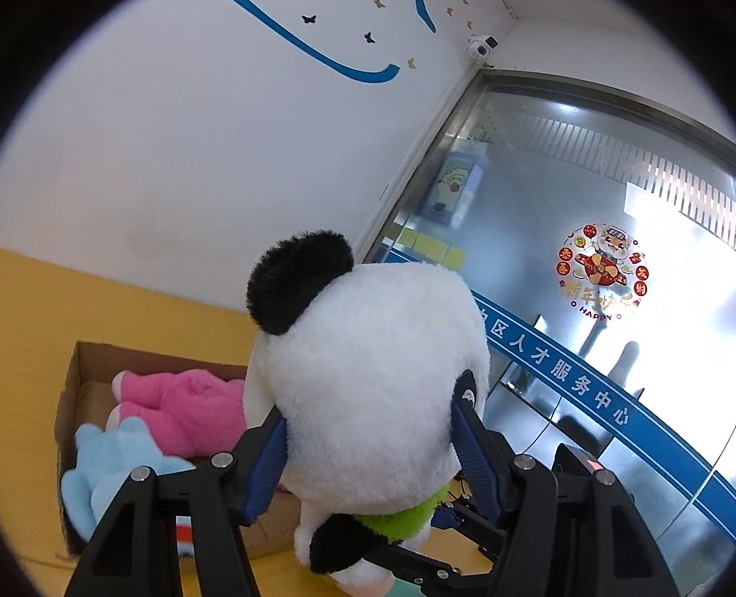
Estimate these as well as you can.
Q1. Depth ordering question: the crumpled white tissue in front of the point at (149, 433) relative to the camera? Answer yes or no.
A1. not in frame

Q2. Which object, the point at (419, 375) or the point at (522, 261), has more distance to the camera?
A2. point at (522, 261)

Q3. Distance from the point at (129, 251) to the pink plush at (178, 409) (cm)? Just the number.
A3. 60

